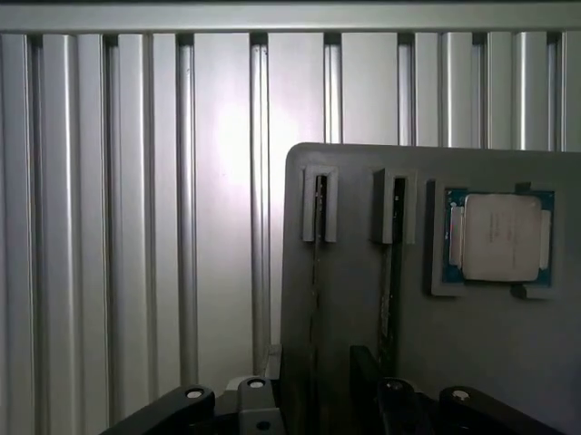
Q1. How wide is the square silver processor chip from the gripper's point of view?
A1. 1.6 inches

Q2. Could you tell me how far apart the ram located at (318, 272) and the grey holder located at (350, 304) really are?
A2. 1.0 inches

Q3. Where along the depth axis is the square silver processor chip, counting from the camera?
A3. 6.7 inches

